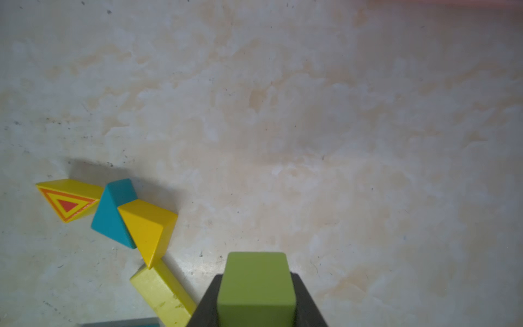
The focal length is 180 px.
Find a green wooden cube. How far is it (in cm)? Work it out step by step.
Pixel: (256, 280)
Edges: (219, 289), (294, 289)
Apparent size = 294 - 219 = 75 px
True size ≈ 2.9 cm
Depth = focal length · true size / apparent size = 180 · 2.9 / 75 = 7.0 cm
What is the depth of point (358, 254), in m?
0.192
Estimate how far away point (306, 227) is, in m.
0.189
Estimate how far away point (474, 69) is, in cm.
17.0
